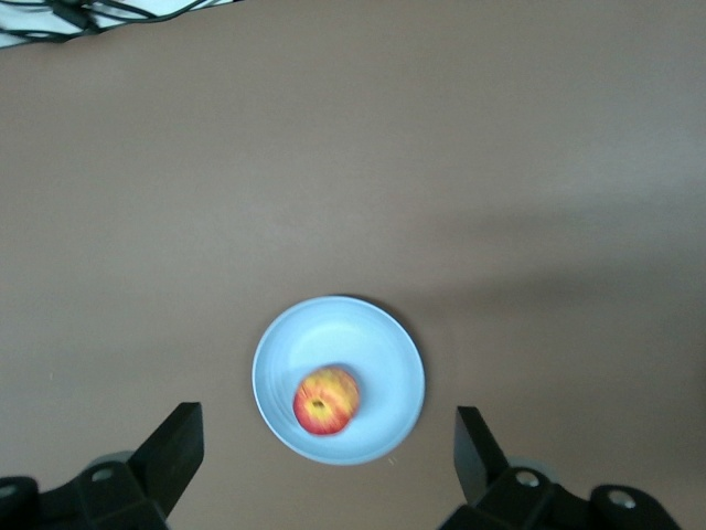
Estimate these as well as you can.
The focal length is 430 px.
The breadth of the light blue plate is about 7.8 inches.
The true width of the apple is 2.9 inches.
